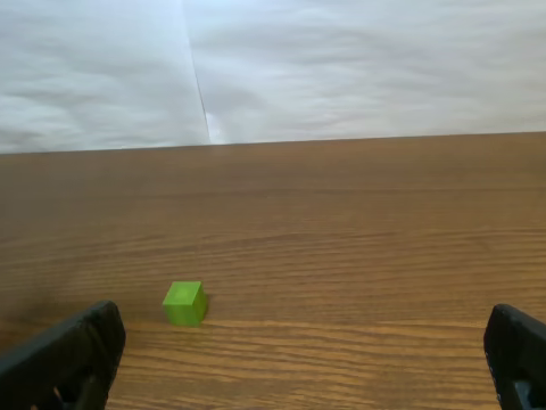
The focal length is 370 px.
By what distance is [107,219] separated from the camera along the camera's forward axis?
494 mm

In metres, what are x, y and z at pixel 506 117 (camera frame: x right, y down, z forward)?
(0.373, -0.139, 0.561)

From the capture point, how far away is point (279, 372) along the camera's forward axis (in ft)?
0.894

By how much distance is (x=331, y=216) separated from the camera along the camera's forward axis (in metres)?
0.438

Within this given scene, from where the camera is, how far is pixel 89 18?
1.930 ft

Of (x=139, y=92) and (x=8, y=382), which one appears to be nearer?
(x=8, y=382)

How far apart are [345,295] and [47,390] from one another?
0.276 metres

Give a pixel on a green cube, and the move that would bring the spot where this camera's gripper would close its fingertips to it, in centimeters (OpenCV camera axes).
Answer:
(184, 304), offset (-8.1, 5.2, 21.6)

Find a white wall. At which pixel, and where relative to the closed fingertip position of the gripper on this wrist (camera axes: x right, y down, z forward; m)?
(395, 68), offset (0.177, -0.237, 0.454)

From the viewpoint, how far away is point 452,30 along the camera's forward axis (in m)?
0.509

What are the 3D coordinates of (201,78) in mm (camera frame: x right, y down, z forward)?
(-112, -203, 608)

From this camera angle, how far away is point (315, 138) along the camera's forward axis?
632mm

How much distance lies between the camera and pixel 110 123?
682 mm

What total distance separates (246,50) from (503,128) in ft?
1.402

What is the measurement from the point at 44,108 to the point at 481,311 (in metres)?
0.741

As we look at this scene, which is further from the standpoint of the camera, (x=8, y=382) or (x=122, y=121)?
(x=122, y=121)

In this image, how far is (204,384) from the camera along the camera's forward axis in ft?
0.897

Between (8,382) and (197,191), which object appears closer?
(8,382)

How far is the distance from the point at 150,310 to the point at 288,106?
1.290ft
